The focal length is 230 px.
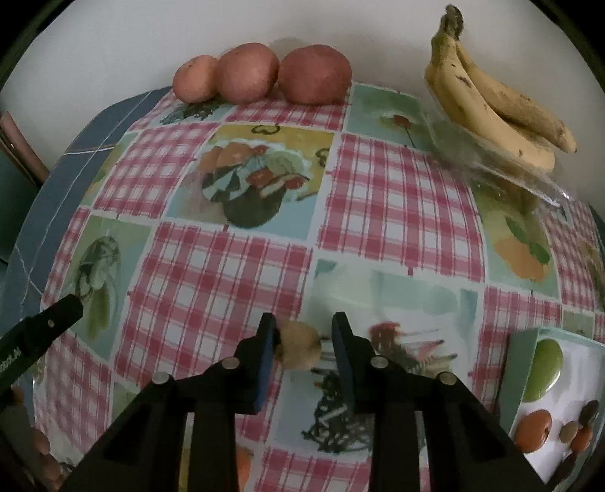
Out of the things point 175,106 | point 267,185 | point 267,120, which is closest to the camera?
point 267,185

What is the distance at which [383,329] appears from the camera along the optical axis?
12.5cm

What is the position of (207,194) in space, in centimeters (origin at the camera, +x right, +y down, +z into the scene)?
(-7.2, -5.1, 16.4)

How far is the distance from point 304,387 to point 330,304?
0.051m

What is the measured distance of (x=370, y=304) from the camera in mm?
131

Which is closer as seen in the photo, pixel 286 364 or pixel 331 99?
pixel 286 364

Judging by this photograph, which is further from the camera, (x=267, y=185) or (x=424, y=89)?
(x=424, y=89)

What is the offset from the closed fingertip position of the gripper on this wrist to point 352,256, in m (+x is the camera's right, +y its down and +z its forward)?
(0.030, -0.039, 0.011)

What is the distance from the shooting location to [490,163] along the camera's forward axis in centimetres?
12.8

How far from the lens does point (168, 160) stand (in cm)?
18.5

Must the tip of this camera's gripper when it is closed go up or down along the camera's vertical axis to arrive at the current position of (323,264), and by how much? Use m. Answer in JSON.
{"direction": "up", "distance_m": 0.034}

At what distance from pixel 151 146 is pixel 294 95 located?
0.549 feet

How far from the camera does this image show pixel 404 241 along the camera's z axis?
14.2cm

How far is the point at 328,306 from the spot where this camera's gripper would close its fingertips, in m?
0.017

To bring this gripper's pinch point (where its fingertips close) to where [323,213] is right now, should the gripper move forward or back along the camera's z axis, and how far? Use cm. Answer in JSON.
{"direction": "forward", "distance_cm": 2.3}

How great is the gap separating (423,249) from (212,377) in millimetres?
140

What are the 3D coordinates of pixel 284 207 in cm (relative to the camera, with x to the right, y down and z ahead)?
(-1.2, -3.6, 15.6)

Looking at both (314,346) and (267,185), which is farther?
(267,185)

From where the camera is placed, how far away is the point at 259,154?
0.581 feet

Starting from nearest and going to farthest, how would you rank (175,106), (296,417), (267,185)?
(296,417), (267,185), (175,106)

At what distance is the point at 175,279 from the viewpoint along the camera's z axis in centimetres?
14.2

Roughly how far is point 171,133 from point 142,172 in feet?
0.198

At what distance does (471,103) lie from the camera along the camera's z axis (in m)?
0.104

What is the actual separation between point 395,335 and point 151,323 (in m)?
0.159

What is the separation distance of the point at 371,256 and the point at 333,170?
7.4 centimetres

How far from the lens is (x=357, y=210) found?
0.500ft

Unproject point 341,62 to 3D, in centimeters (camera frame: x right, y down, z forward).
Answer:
(4.0, -19.9, 16.9)
